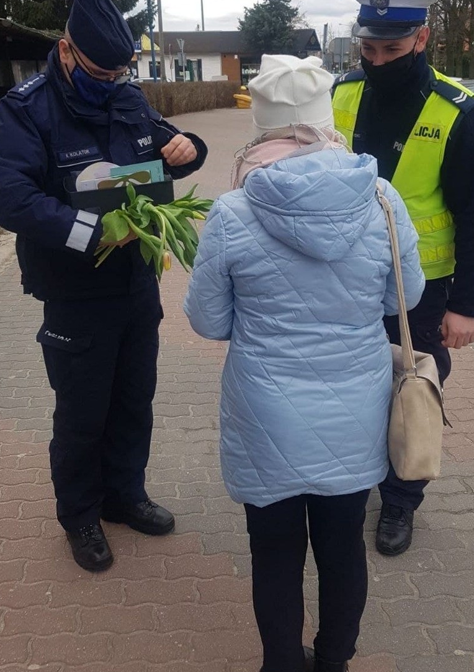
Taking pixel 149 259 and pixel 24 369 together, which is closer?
pixel 149 259

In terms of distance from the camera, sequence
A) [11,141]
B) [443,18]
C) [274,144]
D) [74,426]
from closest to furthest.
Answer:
1. [274,144]
2. [11,141]
3. [74,426]
4. [443,18]

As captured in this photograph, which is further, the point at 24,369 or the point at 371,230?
the point at 24,369

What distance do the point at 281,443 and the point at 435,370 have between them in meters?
0.60

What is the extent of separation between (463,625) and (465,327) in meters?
1.10

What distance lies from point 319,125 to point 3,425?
2.94m

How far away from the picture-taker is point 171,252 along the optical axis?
2.30m

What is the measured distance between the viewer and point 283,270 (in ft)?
5.52

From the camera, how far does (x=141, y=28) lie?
29.4m

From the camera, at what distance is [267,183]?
5.24ft

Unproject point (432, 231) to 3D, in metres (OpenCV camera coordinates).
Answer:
(0.76, -0.40, 2.58)

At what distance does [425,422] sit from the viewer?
1.93m

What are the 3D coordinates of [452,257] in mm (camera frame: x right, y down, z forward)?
(855, -313, 2640)

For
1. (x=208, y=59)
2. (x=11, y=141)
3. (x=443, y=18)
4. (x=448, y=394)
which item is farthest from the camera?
(x=208, y=59)

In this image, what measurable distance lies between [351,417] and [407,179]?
1157mm

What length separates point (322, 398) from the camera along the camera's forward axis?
69.4 inches

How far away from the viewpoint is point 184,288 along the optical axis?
6.81 metres

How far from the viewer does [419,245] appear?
8.52 feet

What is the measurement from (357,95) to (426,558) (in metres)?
1.93

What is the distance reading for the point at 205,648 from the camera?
234cm

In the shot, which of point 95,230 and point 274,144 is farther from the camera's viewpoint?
point 95,230

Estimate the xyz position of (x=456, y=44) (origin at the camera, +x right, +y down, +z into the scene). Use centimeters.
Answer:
(1105, -1464, 3342)

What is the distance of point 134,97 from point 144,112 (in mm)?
70
